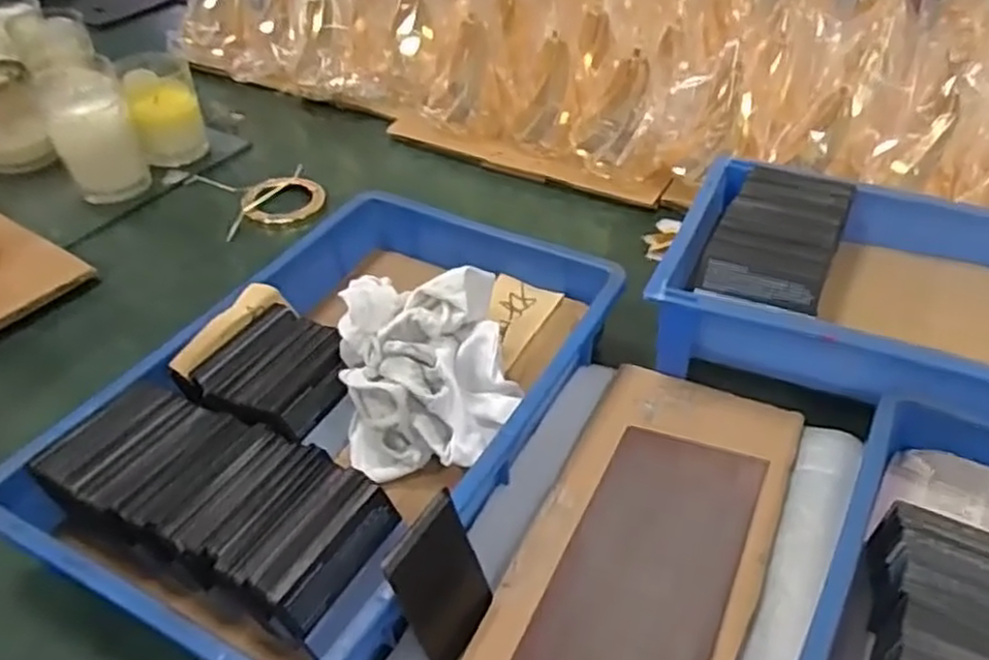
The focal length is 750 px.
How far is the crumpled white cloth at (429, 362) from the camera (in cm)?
49.3
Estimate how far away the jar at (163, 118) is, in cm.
74.1
